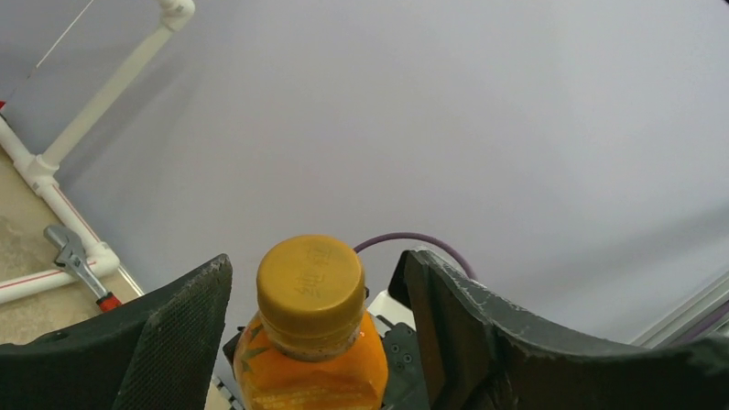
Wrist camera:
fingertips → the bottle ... 38 mm
